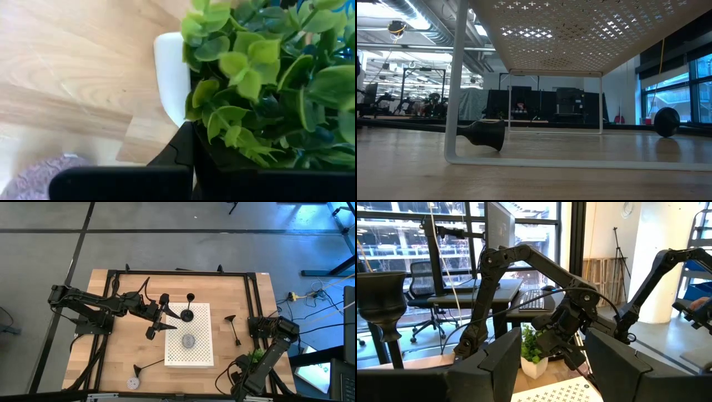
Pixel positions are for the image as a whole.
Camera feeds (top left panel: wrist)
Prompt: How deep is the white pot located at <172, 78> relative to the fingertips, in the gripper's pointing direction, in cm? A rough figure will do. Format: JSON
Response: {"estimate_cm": 6}

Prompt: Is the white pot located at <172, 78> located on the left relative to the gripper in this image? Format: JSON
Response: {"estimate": true}

